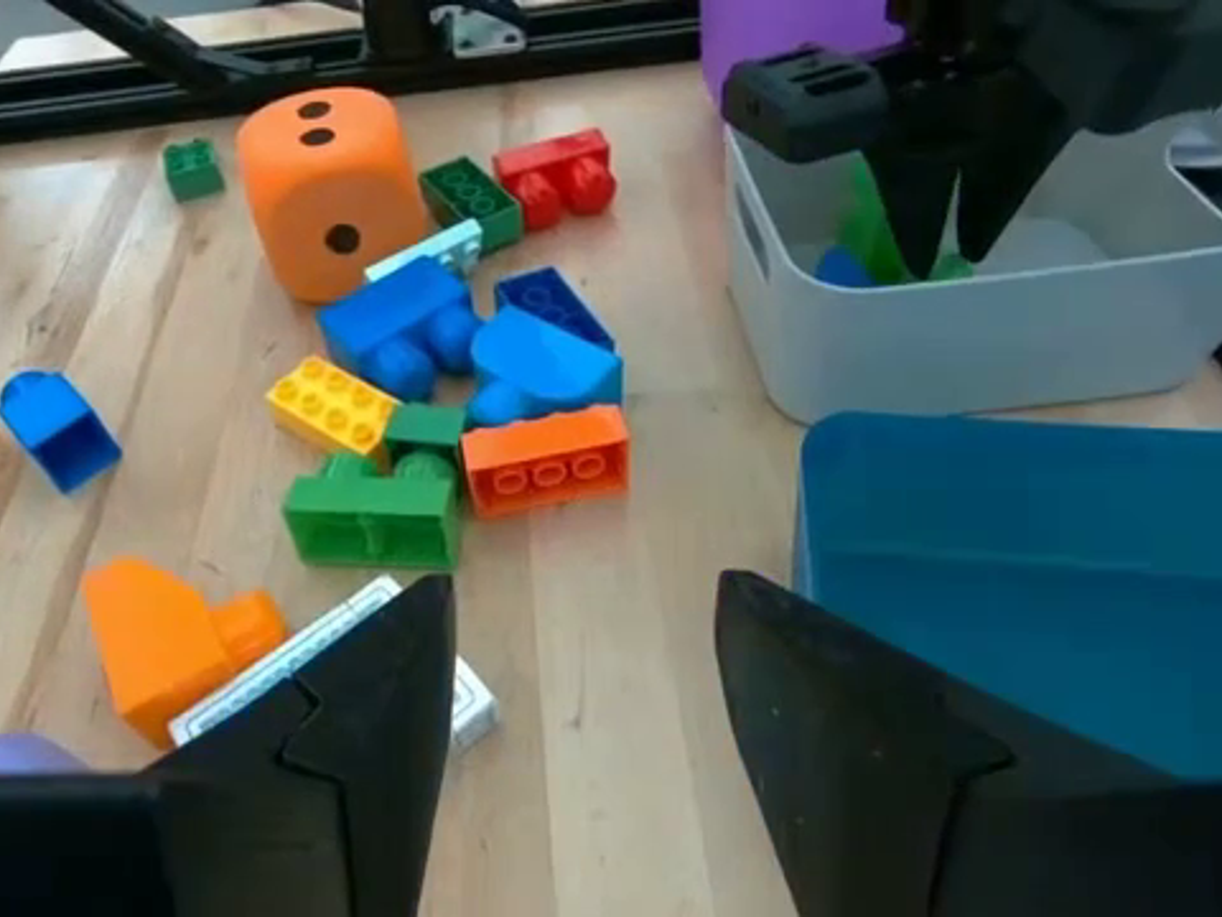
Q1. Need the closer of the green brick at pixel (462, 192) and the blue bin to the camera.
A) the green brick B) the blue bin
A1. B

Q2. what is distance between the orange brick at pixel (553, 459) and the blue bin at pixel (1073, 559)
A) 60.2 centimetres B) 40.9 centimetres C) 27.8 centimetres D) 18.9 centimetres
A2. D

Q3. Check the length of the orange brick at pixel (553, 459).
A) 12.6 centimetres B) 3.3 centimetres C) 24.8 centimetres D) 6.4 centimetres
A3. D

